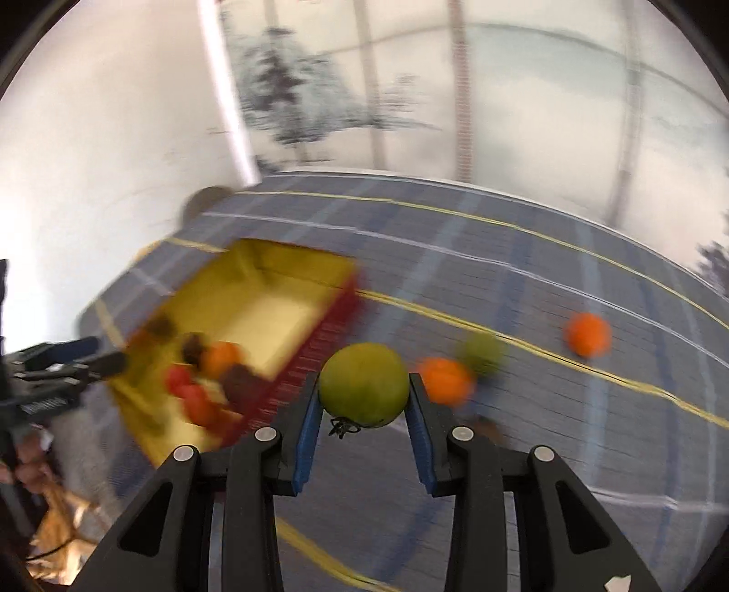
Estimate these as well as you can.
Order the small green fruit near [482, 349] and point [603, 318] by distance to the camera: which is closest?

The small green fruit near [482, 349]

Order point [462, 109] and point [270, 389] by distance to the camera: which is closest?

Point [270, 389]

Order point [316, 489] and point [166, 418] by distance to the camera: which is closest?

Point [316, 489]

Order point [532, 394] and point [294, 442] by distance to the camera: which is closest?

Point [294, 442]

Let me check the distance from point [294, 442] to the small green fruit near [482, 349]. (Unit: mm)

155 mm

